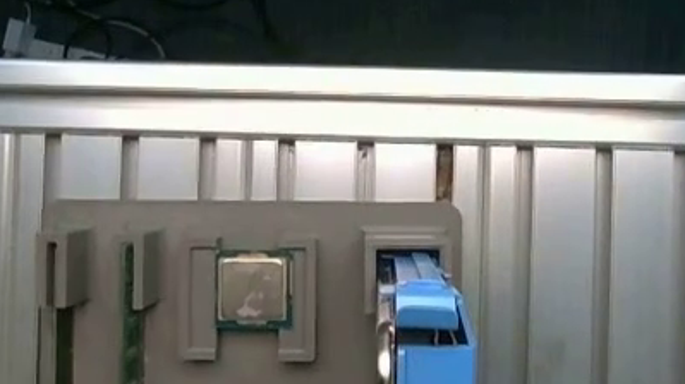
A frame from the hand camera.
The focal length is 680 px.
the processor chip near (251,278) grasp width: 3 centimeters
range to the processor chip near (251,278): 32 centimeters
